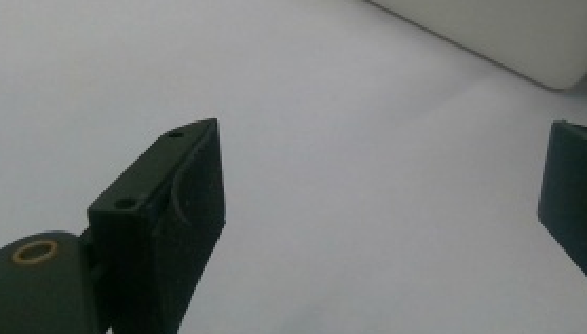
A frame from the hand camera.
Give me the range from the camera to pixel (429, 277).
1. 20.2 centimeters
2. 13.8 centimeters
1.
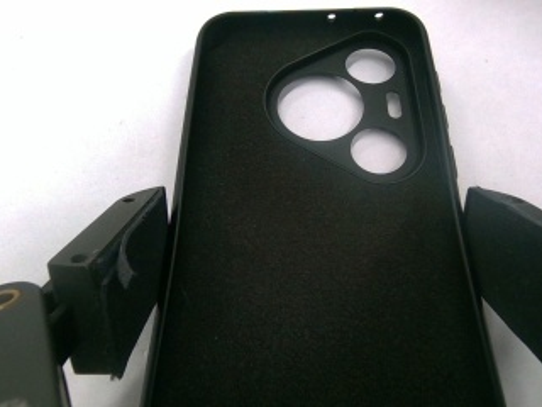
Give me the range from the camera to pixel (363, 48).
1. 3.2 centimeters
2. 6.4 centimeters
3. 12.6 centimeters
3.
